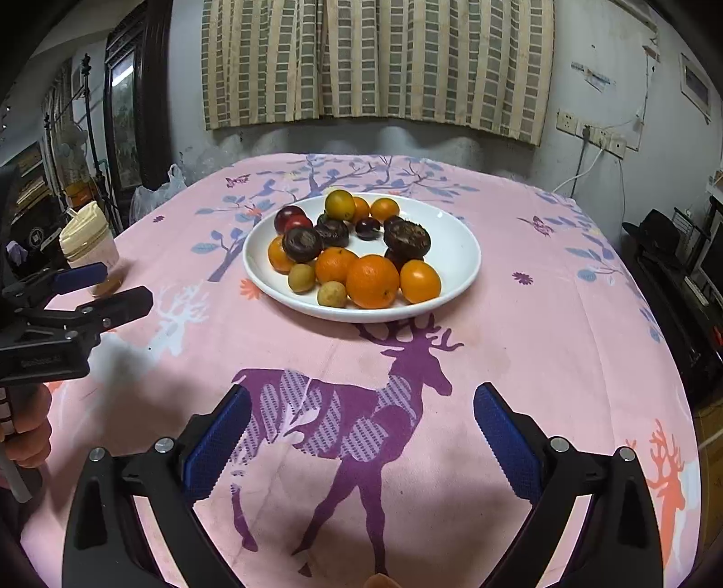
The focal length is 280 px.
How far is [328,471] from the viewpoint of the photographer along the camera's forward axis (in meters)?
0.14

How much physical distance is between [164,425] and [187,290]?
163 millimetres

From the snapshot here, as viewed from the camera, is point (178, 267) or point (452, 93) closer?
point (178, 267)

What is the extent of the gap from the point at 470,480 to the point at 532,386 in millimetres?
93

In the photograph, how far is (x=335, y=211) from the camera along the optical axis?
1.050 ft

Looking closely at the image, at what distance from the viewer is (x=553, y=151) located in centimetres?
78.1

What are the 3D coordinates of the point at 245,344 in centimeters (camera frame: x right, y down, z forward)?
(-9.8, 4.2, 21.9)

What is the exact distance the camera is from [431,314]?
0.25 m

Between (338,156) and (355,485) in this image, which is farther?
(338,156)

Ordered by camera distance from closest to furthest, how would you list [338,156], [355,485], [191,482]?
1. [191,482]
2. [355,485]
3. [338,156]

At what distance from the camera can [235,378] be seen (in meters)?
0.20

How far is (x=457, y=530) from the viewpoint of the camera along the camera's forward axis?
0.366ft

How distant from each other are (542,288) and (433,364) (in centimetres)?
17.7

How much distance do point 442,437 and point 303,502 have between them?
0.323 ft

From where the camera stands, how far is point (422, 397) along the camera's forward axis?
0.19 meters

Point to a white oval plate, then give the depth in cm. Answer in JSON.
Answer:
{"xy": [457, 244], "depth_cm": 31.5}

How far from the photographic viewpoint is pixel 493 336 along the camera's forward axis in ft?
0.74

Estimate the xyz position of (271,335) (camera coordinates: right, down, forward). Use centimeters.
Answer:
(-7.7, 3.5, 22.8)
